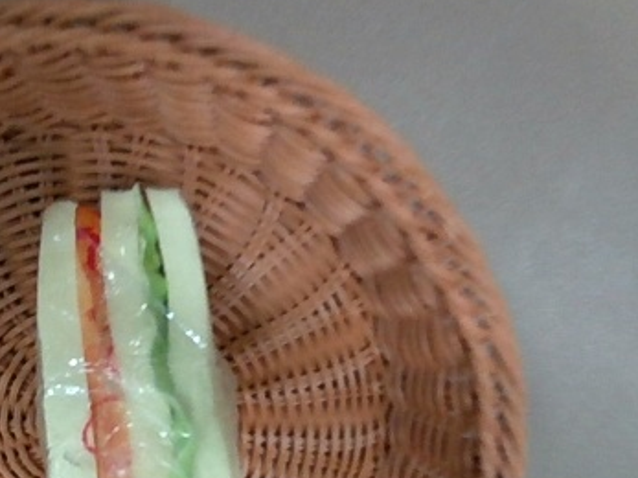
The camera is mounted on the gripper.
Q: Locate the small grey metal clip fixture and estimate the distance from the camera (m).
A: I can't see the small grey metal clip fixture here.
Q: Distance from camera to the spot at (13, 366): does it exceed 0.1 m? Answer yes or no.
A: yes
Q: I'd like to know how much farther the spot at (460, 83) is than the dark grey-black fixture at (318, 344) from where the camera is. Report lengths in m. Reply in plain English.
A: I don't see the dark grey-black fixture anywhere in the frame.
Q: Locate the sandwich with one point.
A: (135, 436)
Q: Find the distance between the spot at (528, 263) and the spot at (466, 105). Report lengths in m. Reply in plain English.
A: Somewhere around 0.067 m.
